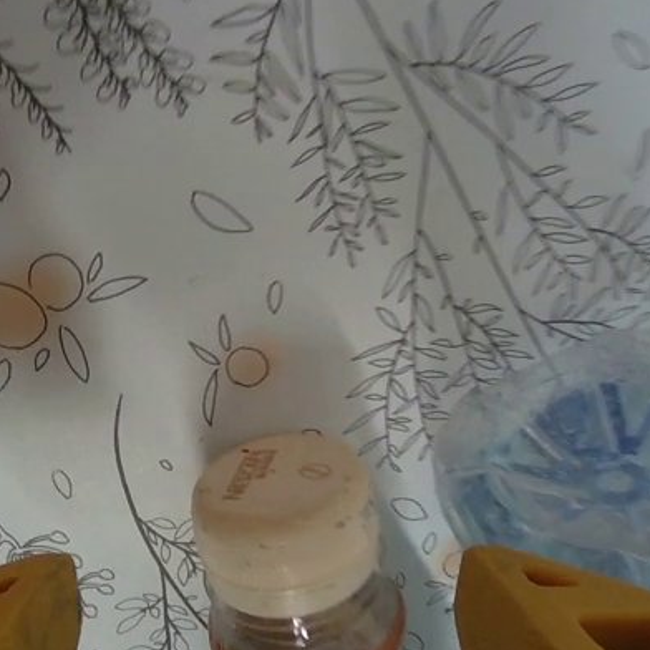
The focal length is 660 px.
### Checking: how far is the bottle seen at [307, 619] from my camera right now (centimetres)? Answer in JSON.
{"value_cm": 10.6}

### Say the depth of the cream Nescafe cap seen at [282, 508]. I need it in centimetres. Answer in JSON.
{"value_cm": 10.5}

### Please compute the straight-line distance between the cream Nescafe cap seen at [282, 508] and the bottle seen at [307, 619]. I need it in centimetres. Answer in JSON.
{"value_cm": 1.9}

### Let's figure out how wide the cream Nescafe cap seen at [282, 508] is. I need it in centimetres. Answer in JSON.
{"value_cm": 3.0}

